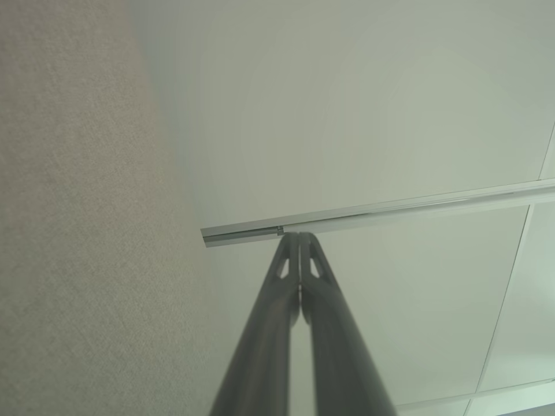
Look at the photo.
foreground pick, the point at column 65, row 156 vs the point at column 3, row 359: The point at column 3, row 359.
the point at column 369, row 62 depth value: 63 cm.
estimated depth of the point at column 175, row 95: 67 cm.
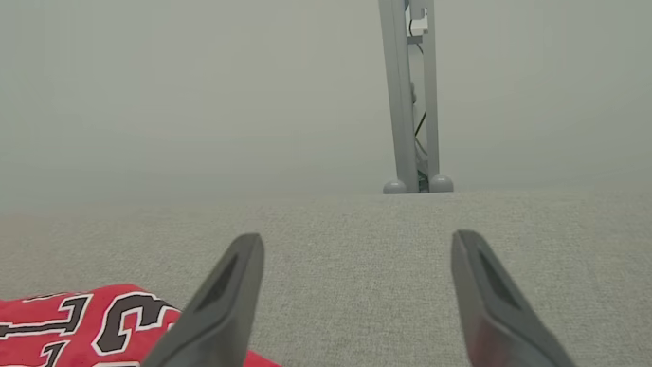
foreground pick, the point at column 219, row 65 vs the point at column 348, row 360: The point at column 348, row 360.
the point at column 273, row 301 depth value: 34 cm.
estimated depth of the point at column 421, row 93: 72 cm.
